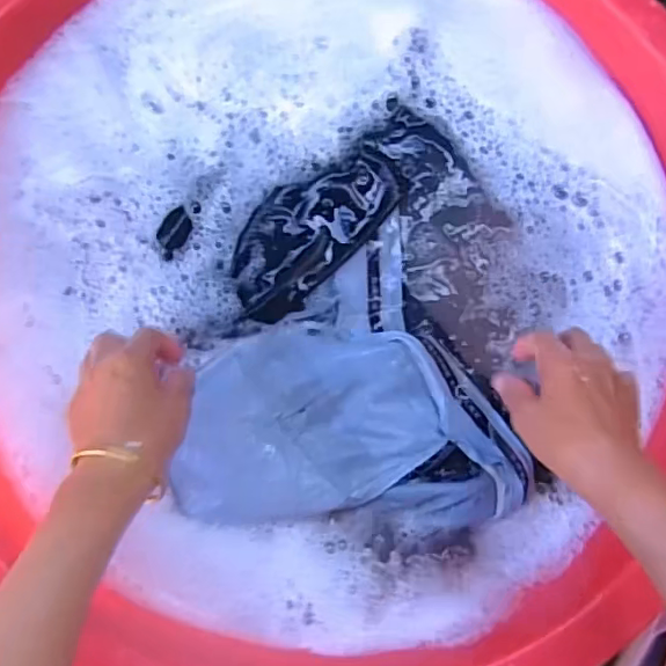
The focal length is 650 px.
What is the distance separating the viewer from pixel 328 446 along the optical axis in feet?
1.71

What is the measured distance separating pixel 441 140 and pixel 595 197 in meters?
0.15

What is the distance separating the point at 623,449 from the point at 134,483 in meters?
0.29

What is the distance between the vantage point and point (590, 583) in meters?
0.47

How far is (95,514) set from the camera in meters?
0.36

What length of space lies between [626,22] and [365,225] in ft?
0.92

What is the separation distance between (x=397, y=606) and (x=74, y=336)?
0.34m

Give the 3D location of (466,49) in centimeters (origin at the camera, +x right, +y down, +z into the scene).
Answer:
(11.9, -25.2, 57.6)

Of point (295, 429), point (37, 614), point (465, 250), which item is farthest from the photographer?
point (465, 250)

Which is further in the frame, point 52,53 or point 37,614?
point 52,53

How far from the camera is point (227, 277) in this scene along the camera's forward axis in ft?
1.81

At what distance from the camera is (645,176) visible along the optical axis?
55.7 centimetres

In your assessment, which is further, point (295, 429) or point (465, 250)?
point (465, 250)

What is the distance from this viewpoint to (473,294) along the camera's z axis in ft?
1.85

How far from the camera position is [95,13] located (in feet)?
1.86

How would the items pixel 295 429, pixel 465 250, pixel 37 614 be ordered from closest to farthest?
pixel 37 614, pixel 295 429, pixel 465 250

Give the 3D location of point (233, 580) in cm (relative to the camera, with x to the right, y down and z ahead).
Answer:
(-7.9, 19.6, 51.0)

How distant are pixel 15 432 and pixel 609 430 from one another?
43.6cm

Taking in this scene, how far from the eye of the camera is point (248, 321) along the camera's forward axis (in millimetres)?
552

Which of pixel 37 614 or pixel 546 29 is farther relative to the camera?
pixel 546 29

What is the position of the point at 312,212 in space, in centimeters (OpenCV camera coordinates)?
(-1.8, -10.3, 56.0)

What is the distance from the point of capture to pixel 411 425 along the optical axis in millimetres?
528

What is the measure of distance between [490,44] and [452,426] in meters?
0.34
